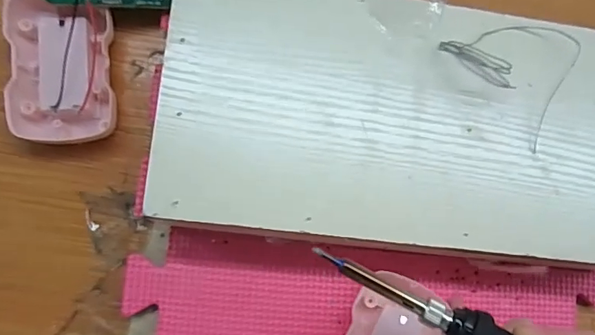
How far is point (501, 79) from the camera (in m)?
0.245
